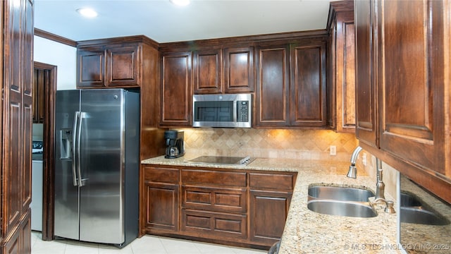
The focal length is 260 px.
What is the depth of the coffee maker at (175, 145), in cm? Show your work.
Edge pixels: (174, 129), (174, 158)
True span ≈ 36.3 cm
Span in the image = 158 - 129 = 29 px
Depth = focal length · true span / span in the image = 260 · 36.3 / 29 = 325.4 cm
